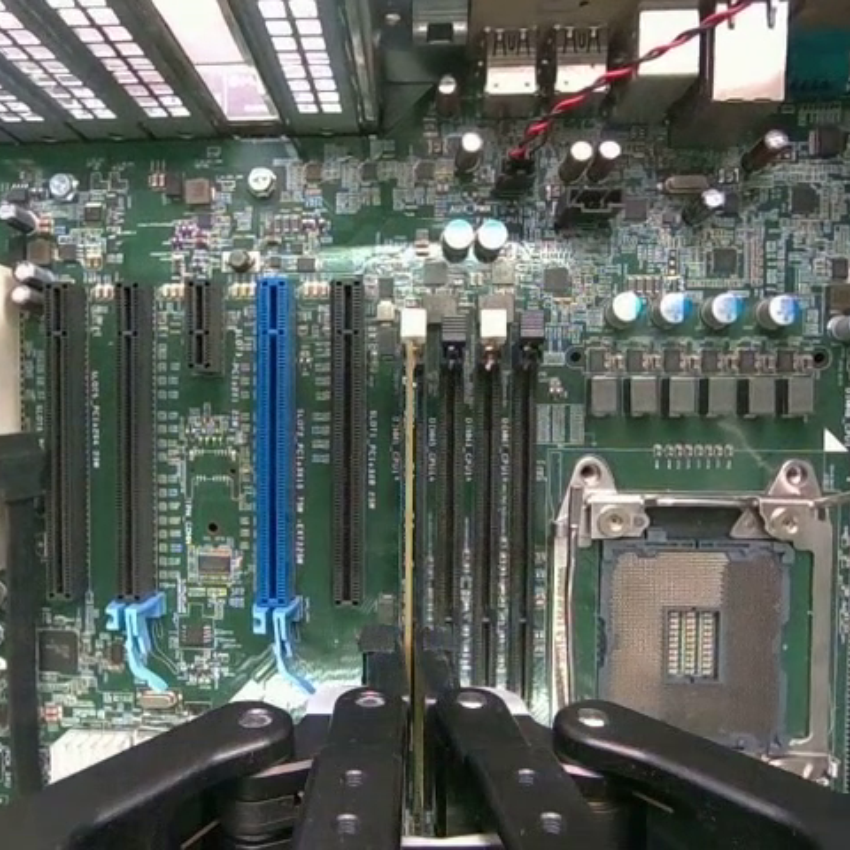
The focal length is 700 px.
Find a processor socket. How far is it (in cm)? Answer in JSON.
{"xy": [691, 638], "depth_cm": 19.4}
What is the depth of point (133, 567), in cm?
19.8
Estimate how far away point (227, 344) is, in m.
0.202
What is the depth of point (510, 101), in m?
0.184
